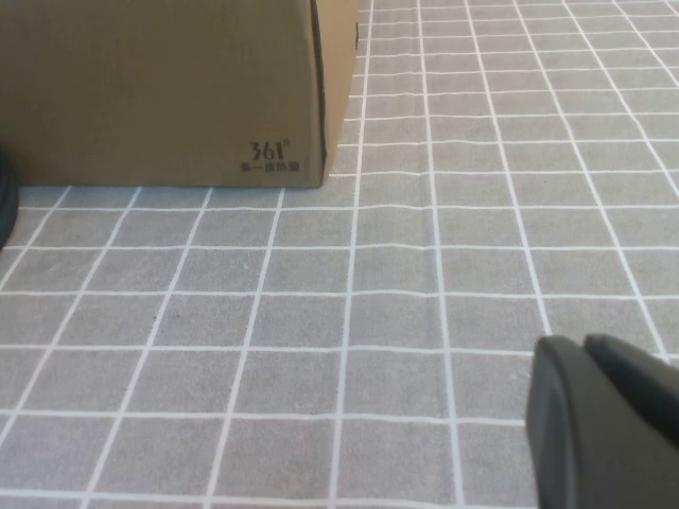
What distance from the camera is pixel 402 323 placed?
31.9 cm

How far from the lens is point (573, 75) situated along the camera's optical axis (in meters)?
0.533

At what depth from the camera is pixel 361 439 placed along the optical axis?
0.268 metres

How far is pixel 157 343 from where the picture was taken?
12.40 inches

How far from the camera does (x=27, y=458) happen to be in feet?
0.880

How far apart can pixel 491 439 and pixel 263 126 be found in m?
0.222

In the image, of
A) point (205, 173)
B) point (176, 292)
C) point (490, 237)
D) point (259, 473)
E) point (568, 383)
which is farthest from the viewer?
point (205, 173)

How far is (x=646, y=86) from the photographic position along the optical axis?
0.515 meters

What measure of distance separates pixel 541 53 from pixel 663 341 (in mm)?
349

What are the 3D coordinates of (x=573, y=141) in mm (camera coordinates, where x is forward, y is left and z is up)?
(451, -170, 84)

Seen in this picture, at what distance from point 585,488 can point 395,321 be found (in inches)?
9.96

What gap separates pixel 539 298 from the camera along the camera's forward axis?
33.0cm

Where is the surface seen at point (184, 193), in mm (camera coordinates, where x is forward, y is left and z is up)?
(418, 96, 45)

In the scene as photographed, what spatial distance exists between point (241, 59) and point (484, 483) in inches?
9.82

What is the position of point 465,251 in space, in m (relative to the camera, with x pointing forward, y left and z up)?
(0.361, -0.076, 0.005)

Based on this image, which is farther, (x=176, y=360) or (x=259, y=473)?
(x=176, y=360)

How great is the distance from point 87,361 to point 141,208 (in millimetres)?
128

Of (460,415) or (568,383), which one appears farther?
(460,415)

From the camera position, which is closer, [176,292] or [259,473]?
[259,473]

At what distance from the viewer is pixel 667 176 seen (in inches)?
16.25

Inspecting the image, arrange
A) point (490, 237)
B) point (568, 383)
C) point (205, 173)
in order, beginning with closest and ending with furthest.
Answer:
1. point (568, 383)
2. point (490, 237)
3. point (205, 173)

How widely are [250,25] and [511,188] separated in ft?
0.620

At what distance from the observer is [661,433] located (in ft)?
0.269
